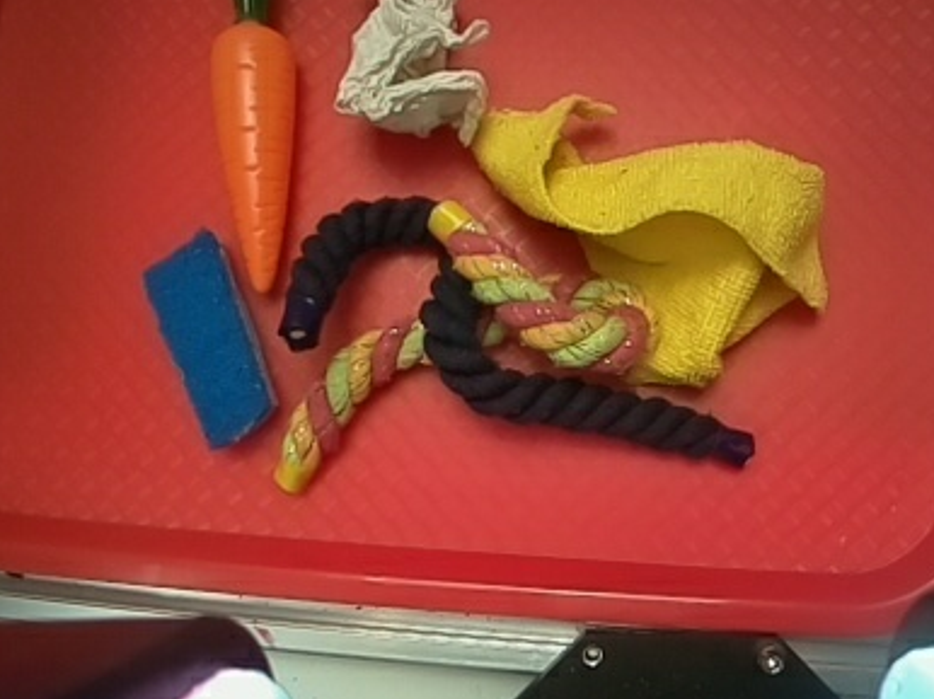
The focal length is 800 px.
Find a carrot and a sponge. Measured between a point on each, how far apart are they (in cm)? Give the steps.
Carrot: at (255, 122), depth ≈ 28.7 cm
Sponge: at (206, 334), depth ≈ 28.8 cm
Offset in the image plane ≈ 8.0 cm
Depth offset = 28.8 − 28.7 = 0.1 cm
Straight-line distance = √(offset in the image plane² + depth offset²) = √(8.0² + 0.1²) = 8.0 cm
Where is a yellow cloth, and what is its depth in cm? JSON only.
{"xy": [683, 233], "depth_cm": 26.3}
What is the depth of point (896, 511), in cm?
28.3
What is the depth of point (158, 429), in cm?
29.6
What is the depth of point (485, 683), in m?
0.28
